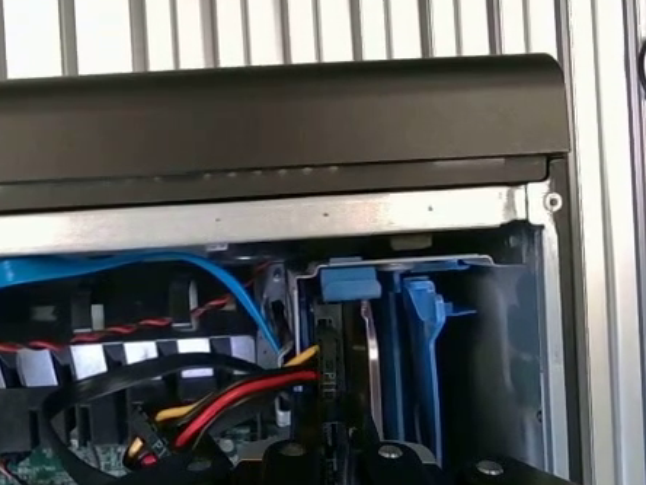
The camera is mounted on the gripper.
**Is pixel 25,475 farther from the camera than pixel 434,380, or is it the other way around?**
pixel 25,475

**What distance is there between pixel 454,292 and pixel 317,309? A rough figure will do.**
approx. 2 inches

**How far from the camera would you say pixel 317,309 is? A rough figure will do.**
approx. 7 inches

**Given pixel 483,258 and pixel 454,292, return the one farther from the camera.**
pixel 454,292

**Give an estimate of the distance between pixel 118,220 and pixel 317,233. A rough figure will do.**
approx. 2 inches

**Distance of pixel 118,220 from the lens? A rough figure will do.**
approx. 6 inches

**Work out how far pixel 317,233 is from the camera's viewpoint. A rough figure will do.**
approx. 6 inches

